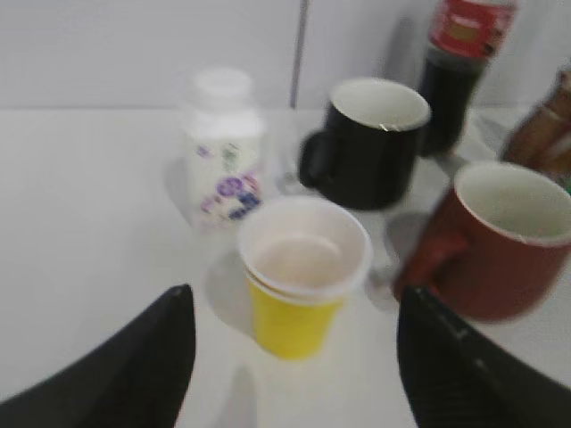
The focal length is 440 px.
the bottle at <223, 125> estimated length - 11 cm
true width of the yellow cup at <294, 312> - 7 cm
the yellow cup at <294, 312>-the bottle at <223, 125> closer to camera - the yellow cup
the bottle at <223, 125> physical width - 5 cm
